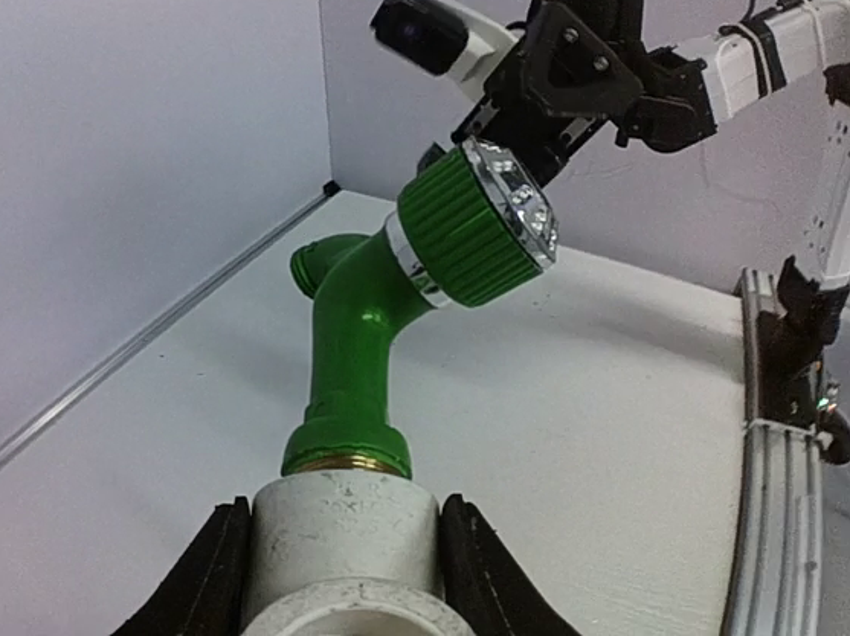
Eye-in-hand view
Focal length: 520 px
Based on the photo, the length of the ribbed green knob is estimated at 0.034 m.
The physical width of the ribbed green knob comes out to 0.022 m.
The segment joining the white fitting @ (x=325, y=525) and the ribbed green knob @ (x=472, y=250) has a length of 0.064 m.
Relative to the camera, the ribbed green knob sits at a depth of 0.111 m.
